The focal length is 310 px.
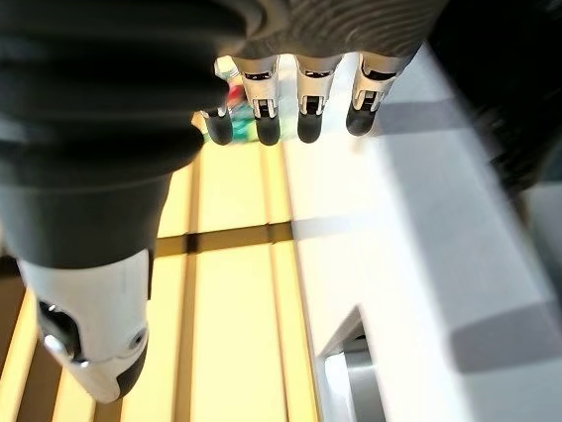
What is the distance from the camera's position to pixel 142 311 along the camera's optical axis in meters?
0.080

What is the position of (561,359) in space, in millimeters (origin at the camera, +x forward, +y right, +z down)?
(98, 88, 47)

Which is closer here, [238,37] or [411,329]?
[238,37]

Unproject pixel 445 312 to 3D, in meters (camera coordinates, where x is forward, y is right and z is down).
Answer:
(0.095, 0.049, 0.031)

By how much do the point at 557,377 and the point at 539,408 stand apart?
0.038ft

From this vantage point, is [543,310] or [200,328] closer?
[543,310]

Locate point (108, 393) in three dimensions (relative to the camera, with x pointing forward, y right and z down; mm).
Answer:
(86, -50, 53)

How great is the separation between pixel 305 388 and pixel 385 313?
0.381 metres

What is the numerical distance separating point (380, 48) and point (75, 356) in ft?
0.359

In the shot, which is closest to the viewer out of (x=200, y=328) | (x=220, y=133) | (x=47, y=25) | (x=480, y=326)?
(x=47, y=25)

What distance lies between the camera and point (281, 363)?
47.3 centimetres

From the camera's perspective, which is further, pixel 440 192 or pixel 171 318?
pixel 171 318

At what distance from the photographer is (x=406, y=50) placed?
0.291 ft

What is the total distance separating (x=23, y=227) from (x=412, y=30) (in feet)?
0.310

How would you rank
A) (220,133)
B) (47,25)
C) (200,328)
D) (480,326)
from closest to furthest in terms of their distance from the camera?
(47,25)
(480,326)
(220,133)
(200,328)

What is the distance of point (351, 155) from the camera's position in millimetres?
143

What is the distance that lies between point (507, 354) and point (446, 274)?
0.027 meters

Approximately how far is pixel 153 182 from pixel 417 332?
0.089 metres

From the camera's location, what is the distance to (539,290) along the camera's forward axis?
0.328 feet

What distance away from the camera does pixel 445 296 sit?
0.317 ft

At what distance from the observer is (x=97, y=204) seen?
0.054m

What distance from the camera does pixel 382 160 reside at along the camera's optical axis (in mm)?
122

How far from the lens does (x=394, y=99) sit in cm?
13.5
